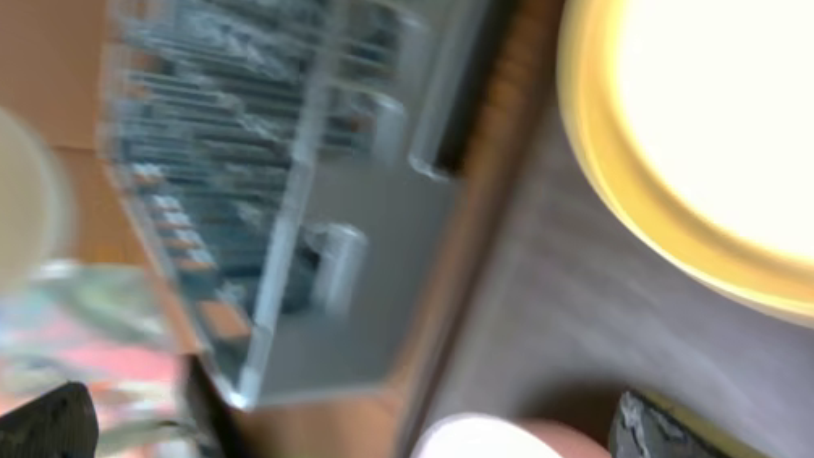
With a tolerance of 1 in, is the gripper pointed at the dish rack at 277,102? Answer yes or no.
No
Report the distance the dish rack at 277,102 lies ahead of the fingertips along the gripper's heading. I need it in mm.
377 mm
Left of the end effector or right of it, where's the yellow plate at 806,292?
Right
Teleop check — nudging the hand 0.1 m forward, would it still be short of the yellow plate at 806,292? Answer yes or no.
No
